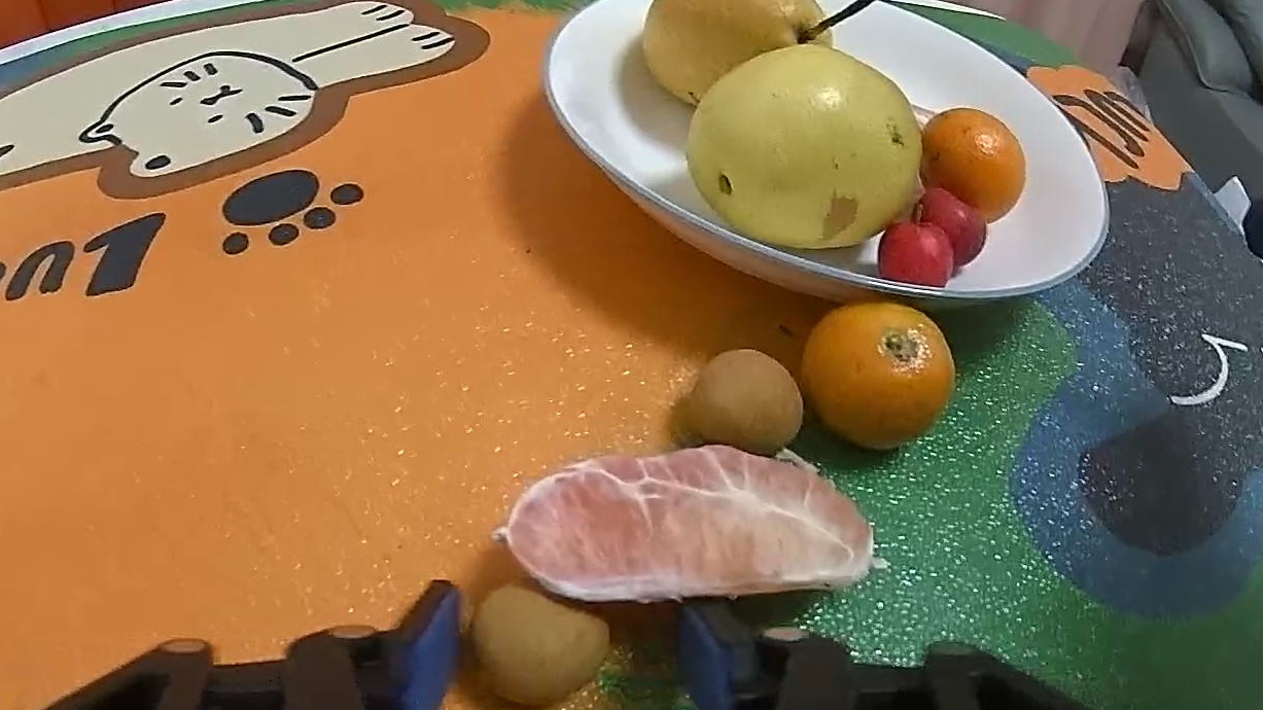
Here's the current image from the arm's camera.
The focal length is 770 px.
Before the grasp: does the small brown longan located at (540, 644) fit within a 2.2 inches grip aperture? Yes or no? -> Yes
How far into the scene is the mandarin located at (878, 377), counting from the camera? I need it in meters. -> 0.172 meters, roughly.
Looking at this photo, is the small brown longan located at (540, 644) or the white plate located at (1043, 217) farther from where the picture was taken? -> I think the white plate.
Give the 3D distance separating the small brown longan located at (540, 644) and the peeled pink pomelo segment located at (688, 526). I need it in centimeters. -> ~3.7 centimeters
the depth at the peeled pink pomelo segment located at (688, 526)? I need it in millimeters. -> 150 millimeters or so.
